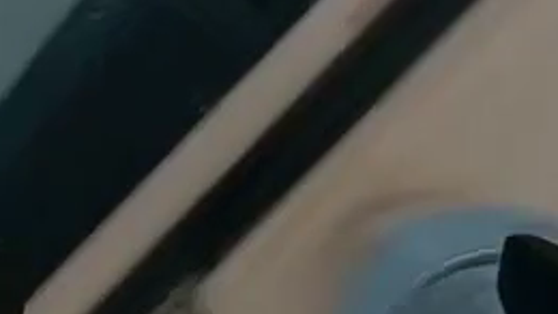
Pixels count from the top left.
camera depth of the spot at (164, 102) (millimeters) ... 650
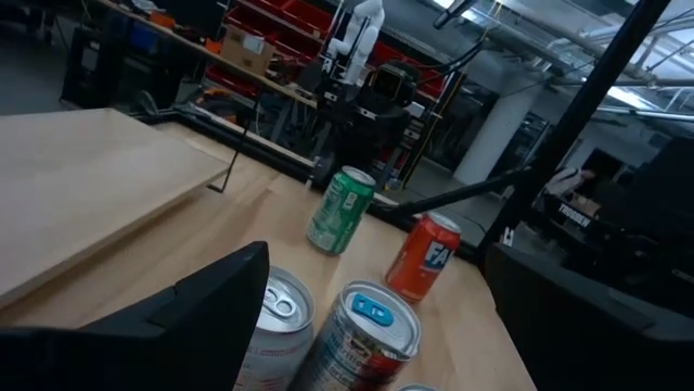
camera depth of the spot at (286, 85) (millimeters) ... 2890
